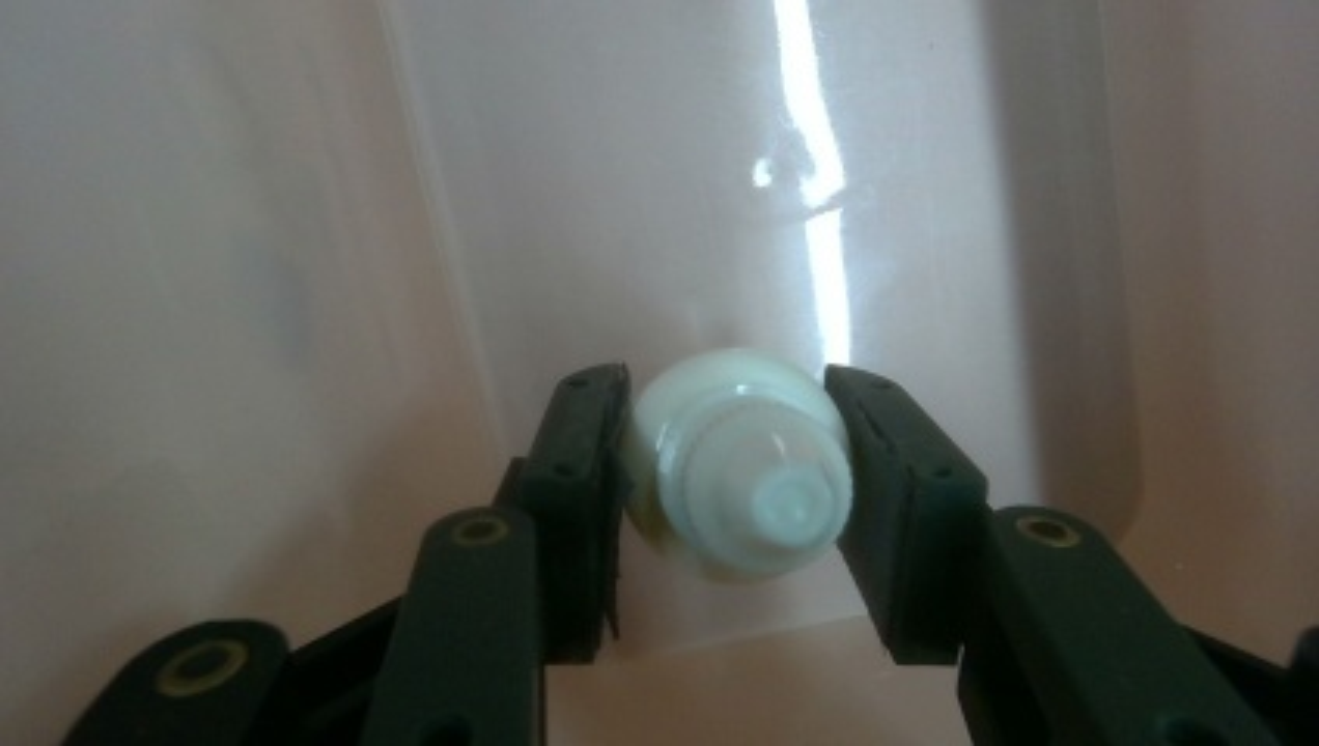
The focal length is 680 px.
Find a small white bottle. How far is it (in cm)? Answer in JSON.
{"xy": [735, 442], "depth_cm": 7.4}
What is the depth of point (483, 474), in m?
0.158
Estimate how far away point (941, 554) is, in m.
0.069
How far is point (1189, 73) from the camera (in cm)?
13.4
